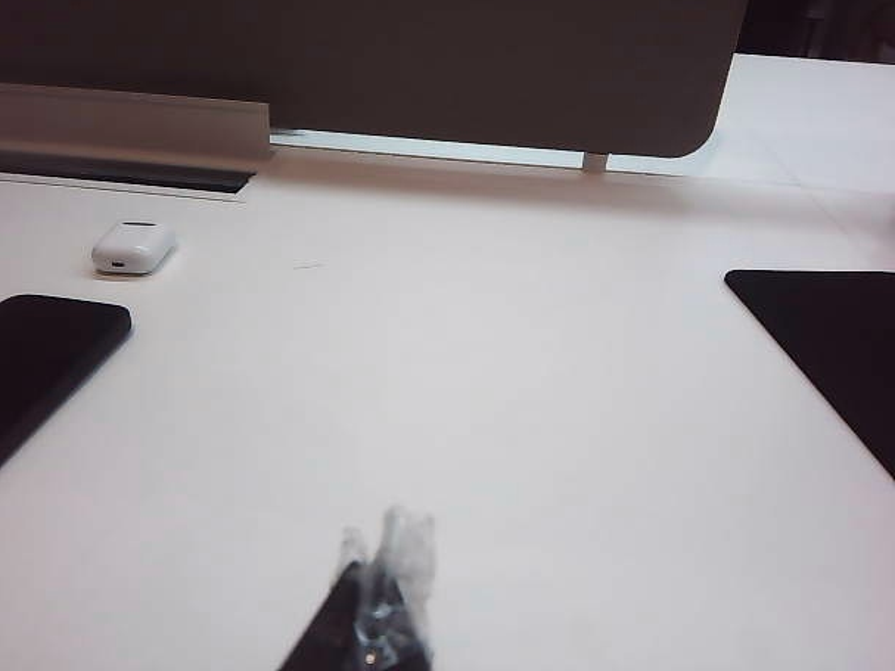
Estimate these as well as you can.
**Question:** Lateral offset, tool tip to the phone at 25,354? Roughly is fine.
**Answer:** left by 8 inches

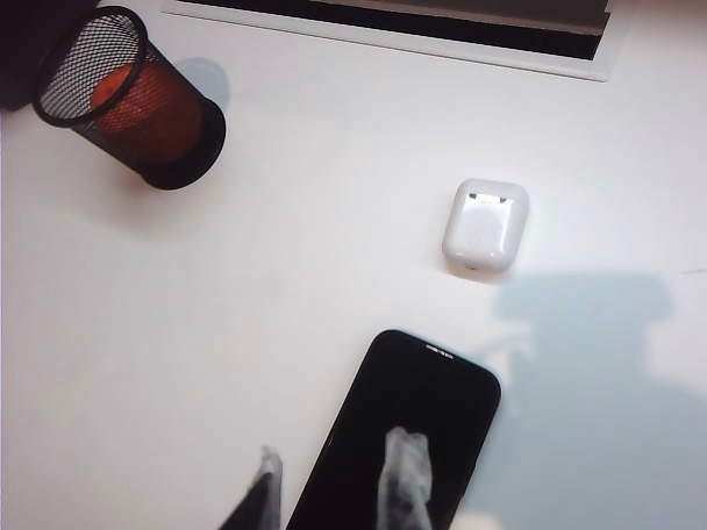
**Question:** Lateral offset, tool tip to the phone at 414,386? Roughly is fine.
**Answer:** right by 1 inch

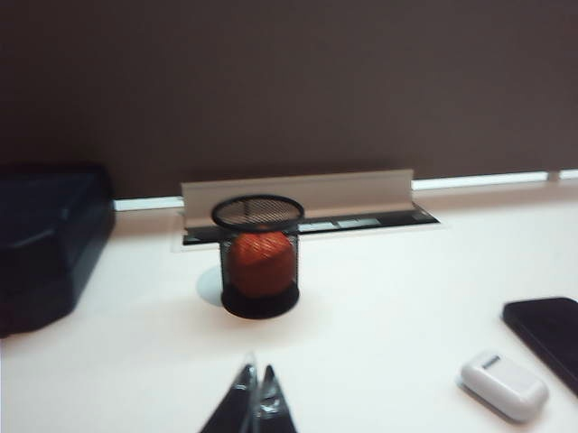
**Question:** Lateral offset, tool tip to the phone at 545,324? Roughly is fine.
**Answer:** right by 9 inches

